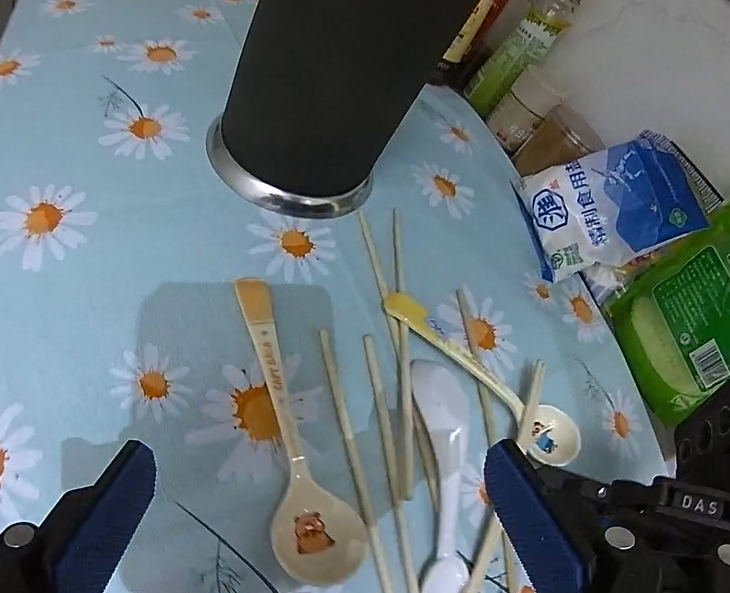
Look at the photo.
Q: I need to know: is point [324, 409] nearer the camera than point [449, 241] is?
A: Yep.
Q: Give me the range from the camera to point [195, 508]. (Unit: mm) Answer in a sentence.
A: I'd estimate 161 millimetres.
Q: Is point [612, 197] or is point [311, 308] the farther one from the camera? Answer in a sentence.
A: Point [612, 197] is more distant.
Q: What's the depth to point [344, 349]? (Unit: mm) Tell me briefly.
A: Roughly 235 millimetres.
Q: Find out if point [301, 26] is farther than 90 millimetres from the camera
A: Yep.
